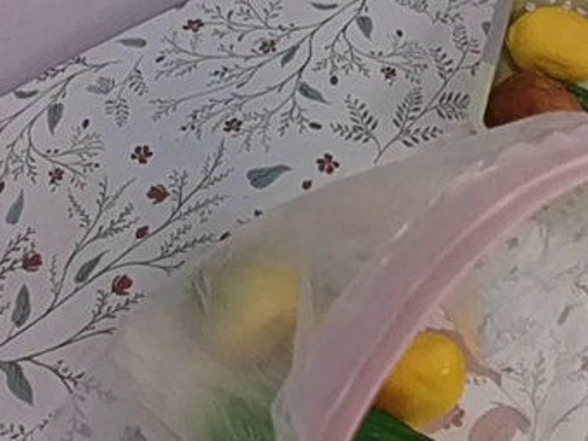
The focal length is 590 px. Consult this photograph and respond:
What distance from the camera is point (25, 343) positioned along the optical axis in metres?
0.370

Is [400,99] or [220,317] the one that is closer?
[220,317]

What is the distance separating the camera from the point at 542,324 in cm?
37.3

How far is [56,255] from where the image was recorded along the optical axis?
0.402 metres

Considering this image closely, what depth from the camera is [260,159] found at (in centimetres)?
43.7

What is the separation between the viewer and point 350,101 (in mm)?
464

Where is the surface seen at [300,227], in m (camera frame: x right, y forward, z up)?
(0.004, 0.406, -0.005)

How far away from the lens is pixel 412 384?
265 mm

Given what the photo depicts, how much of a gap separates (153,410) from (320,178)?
200 mm

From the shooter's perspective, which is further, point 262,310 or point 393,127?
point 393,127

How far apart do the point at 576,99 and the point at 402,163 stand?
0.163 m

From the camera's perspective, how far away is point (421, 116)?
0.456 metres

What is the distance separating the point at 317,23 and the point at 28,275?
32.4cm

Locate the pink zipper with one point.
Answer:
(488, 208)

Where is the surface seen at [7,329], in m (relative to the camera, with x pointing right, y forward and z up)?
(-0.199, 0.374, -0.076)

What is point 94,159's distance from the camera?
441 mm

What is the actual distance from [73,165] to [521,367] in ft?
1.178

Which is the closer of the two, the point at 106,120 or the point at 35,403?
the point at 35,403
